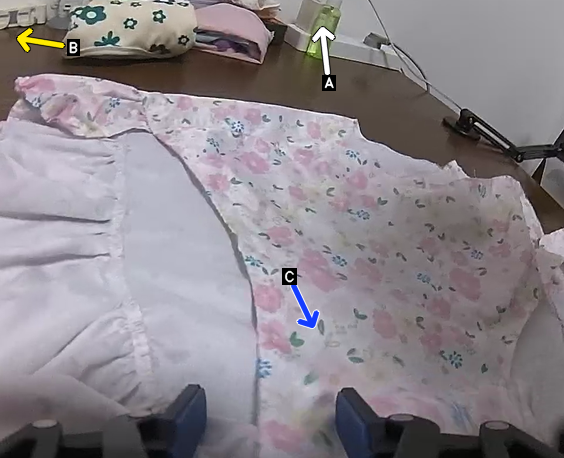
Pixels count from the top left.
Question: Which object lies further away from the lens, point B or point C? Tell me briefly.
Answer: Looks like point B.

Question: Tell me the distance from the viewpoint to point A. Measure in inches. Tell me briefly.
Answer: About 25 inches from the camera.

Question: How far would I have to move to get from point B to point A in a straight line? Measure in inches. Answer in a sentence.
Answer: That's roughly 17 inches.

